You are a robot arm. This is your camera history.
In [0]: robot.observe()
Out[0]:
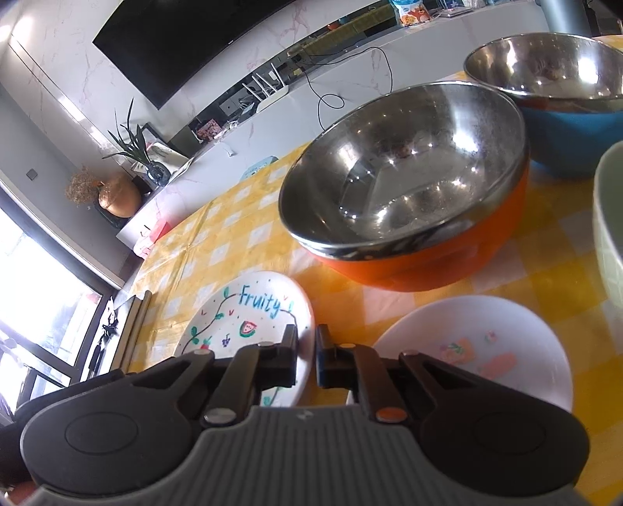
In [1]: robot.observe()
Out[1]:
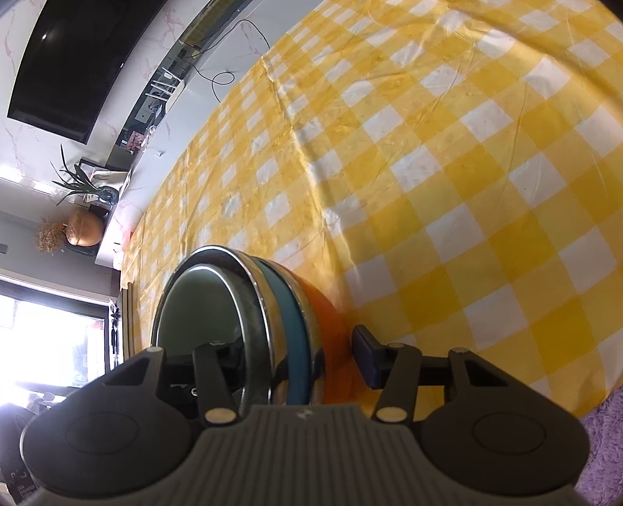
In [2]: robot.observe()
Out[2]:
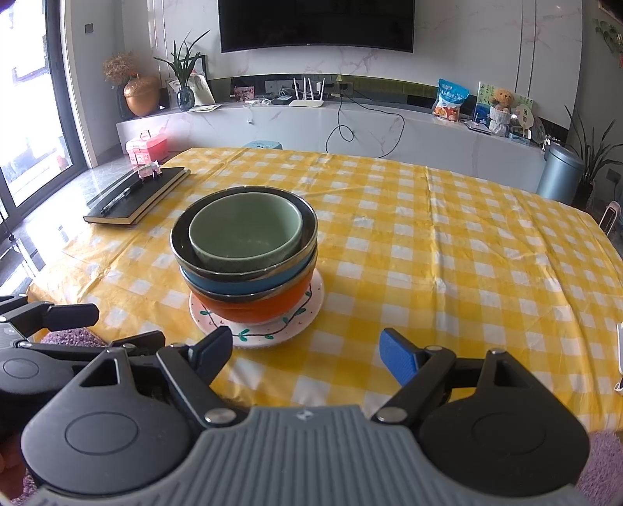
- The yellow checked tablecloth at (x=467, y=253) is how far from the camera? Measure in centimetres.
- 39.3 centimeters
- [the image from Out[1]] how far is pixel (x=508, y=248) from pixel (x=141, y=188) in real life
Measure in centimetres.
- 203.5 centimeters
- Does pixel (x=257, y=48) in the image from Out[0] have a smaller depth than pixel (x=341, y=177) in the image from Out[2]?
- nope
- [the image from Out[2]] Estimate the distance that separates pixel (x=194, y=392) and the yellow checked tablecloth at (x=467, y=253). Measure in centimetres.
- 42.9 centimeters
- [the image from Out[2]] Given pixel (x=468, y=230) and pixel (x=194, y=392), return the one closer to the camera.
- pixel (x=194, y=392)
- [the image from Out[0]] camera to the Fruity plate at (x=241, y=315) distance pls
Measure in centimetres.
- 19.6 centimeters
